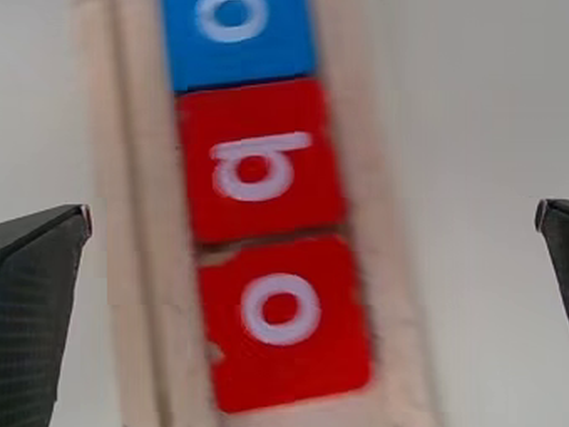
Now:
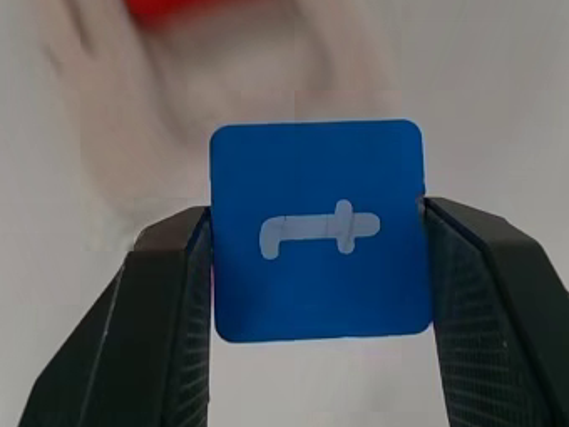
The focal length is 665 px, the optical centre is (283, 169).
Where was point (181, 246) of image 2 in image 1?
on the gripper
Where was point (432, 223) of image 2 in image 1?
on the gripper
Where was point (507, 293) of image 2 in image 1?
on the gripper
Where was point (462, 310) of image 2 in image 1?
on the gripper
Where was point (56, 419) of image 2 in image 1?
on the gripper
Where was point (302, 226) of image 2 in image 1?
out of view
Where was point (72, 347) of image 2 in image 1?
on the gripper
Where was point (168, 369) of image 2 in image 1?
on the gripper
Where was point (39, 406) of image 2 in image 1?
on the gripper
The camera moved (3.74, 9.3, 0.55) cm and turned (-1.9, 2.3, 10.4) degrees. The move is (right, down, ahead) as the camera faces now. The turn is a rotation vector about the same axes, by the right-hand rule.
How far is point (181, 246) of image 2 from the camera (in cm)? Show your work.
In image 1: it moves with the camera, so can't triangulate
Depth by eye ~ 8.1 cm
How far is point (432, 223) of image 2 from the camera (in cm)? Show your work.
In image 1: it moves with the camera, so can't triangulate
Depth by eye ~ 9.4 cm
